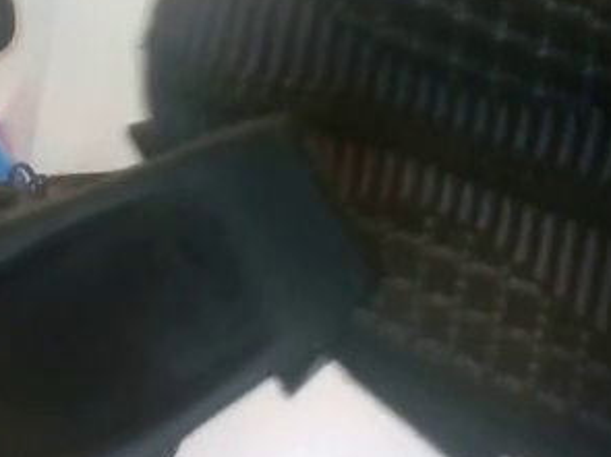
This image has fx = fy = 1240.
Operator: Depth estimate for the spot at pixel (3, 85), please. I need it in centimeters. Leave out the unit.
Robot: 102.3
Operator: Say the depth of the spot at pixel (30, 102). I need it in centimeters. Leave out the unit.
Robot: 96.6
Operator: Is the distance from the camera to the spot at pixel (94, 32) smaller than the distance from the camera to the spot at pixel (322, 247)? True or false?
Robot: false
